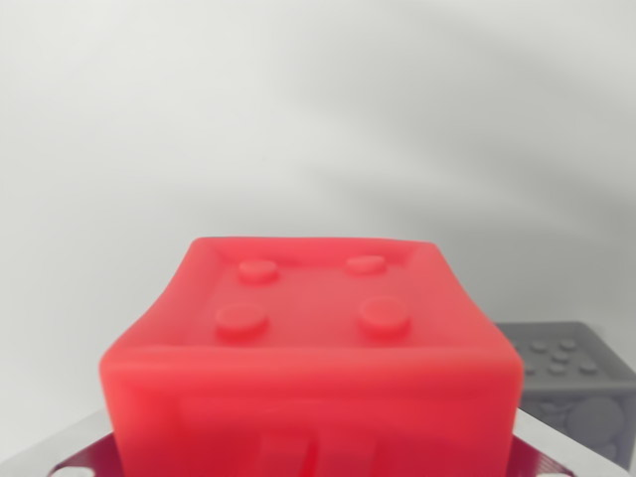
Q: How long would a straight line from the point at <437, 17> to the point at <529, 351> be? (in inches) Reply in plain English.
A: Somewhere around 5.9 inches.
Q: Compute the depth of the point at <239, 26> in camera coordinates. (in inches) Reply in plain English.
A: Close to 8.2 inches.
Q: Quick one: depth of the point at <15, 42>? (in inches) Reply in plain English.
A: It's roughly 8.3 inches from the lens.
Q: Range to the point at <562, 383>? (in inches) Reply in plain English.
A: The point at <562, 383> sits about 7.9 inches away.
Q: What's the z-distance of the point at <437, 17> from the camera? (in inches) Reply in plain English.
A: Roughly 8.2 inches from the viewpoint.
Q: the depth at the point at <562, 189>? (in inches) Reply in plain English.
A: It's about 9.0 inches away.
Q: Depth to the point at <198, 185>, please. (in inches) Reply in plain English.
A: Somewhere near 8.9 inches.
